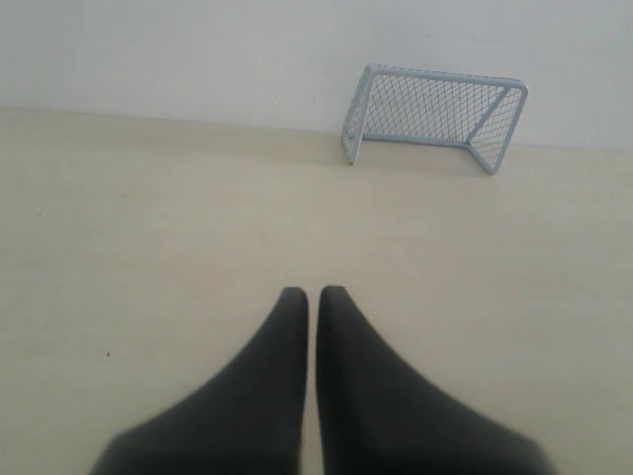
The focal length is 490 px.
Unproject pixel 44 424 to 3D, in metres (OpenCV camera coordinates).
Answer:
(-0.153, 0.118, 0.279)

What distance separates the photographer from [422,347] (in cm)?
36.7

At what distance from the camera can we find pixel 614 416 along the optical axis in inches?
13.27

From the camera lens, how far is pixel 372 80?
564 millimetres

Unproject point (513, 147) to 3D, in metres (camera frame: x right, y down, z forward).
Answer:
(0.300, -0.102, 0.737)

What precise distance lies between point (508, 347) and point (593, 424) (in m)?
0.07

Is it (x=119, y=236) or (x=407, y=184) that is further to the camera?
(x=407, y=184)

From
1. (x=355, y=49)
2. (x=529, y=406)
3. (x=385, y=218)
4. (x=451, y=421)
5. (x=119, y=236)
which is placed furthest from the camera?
(x=355, y=49)

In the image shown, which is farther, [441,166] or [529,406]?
[441,166]

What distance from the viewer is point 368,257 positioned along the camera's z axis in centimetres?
45.3

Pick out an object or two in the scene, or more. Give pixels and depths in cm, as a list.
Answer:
- goal [431, 115]: 68.5 cm

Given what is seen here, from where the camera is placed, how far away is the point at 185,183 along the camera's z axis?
1.712ft

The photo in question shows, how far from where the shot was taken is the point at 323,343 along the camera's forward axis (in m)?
0.10

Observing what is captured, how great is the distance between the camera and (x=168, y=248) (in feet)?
1.39

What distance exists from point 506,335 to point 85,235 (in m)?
0.36

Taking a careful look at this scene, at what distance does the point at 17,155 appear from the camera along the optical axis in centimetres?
52.3

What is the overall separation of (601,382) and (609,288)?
0.13 m

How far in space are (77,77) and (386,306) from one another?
48.4 cm
